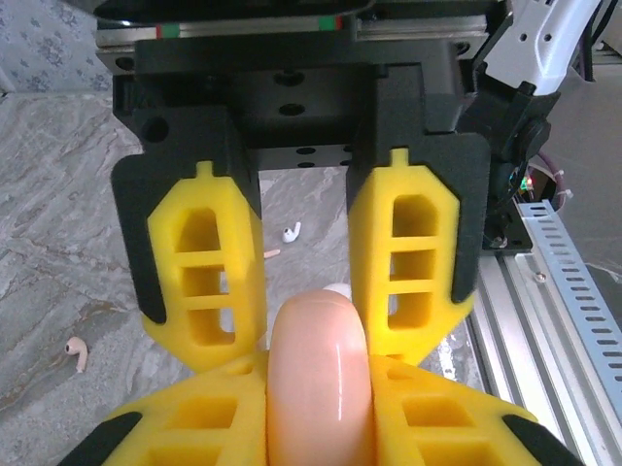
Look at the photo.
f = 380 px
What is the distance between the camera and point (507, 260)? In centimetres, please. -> around 39.2 centimetres
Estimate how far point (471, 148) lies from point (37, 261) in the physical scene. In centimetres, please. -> around 45.7 centimetres
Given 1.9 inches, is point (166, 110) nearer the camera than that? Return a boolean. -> false
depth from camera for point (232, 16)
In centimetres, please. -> around 7.6 centimetres
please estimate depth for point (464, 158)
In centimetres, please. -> around 8.4 centimetres
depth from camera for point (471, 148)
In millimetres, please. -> around 84 millimetres
